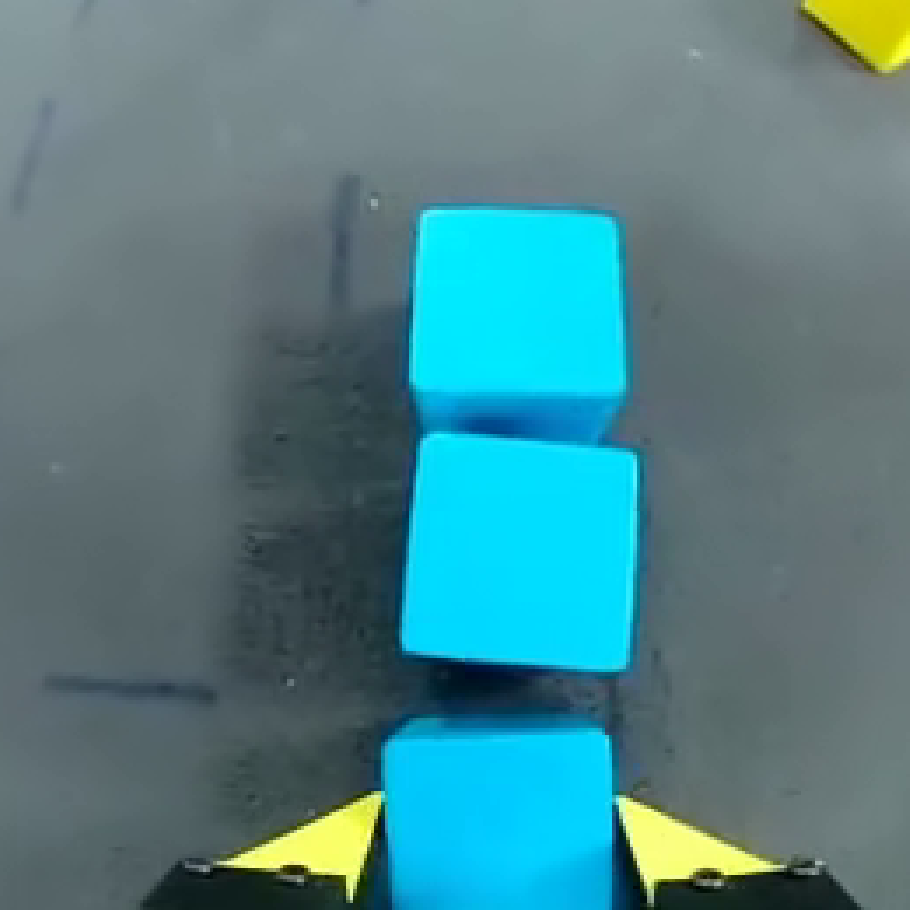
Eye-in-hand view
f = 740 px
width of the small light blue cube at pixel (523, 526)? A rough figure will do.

About 3 cm.

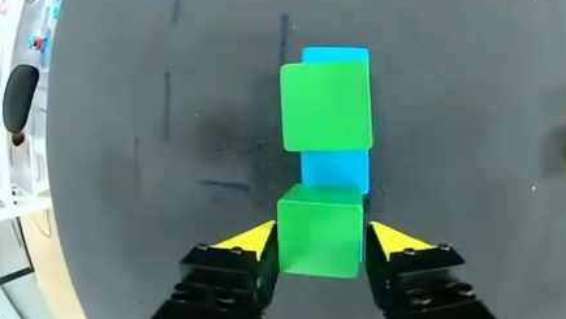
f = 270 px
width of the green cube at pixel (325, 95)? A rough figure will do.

About 3 cm.

